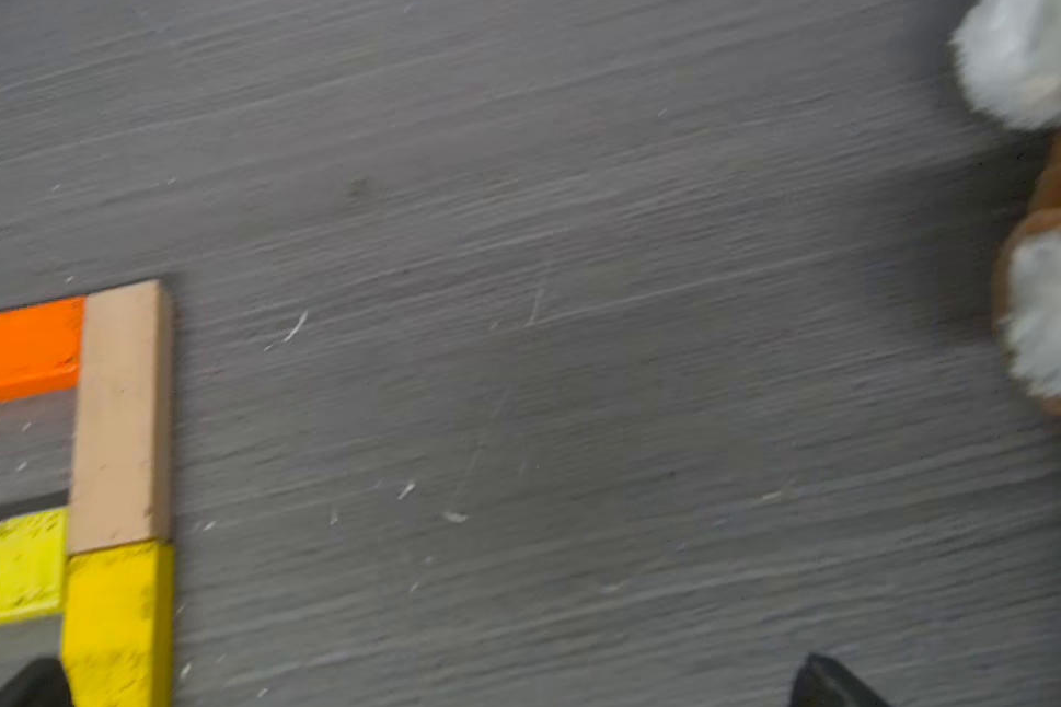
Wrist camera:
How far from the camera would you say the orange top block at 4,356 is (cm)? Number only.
28.0

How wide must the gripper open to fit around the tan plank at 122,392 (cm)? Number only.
3.5

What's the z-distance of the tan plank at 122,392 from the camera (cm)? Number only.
26.6

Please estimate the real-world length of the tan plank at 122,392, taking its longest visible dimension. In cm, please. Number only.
9.0

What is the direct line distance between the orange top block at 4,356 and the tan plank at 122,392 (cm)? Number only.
5.3

